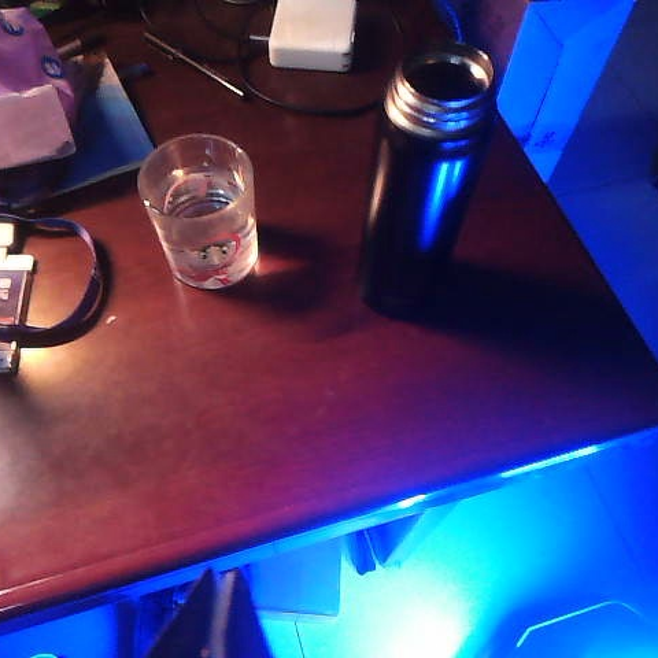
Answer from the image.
TCP advance needed to reach the cup near (x=196, y=178) - 385 millimeters
left or right from the jaws to the cup near (x=196, y=178) - left
